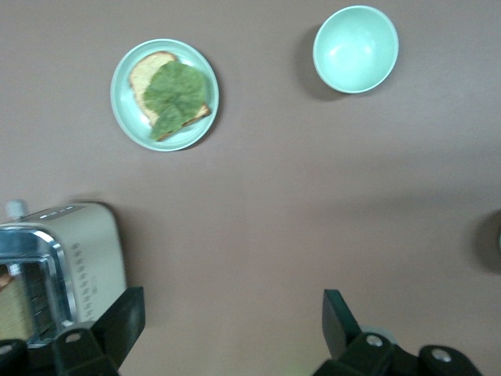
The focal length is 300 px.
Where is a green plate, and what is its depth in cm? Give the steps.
Position in the image: (131, 119)
Endpoints: (164, 39), (164, 150)
Apparent size = 150 − 39 = 111 px
Physical size ≈ 19.9 cm
Depth = focal length × physical size / apparent size = 300 × 19.9 / 111 = 53.8 cm
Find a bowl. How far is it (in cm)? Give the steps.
Position in the image: (355, 45)
Endpoints: (313, 49), (398, 49)
Apparent size = 398 − 313 = 85 px
Physical size ≈ 13.6 cm
Depth = focal length × physical size / apparent size = 300 × 13.6 / 85 = 48.0 cm
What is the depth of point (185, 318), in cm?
66.0
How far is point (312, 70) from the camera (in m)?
0.55
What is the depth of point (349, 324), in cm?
11.6
